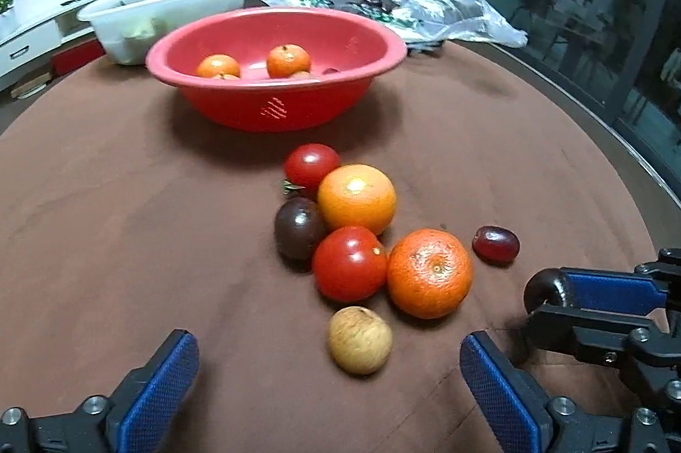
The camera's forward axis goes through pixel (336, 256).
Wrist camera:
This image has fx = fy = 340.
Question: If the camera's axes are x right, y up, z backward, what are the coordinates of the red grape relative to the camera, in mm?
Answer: (90, -2, -165)

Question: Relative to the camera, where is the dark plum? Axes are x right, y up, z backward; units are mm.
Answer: (-13, 6, -147)

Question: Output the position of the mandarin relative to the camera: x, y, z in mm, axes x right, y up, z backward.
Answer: (41, -13, -132)

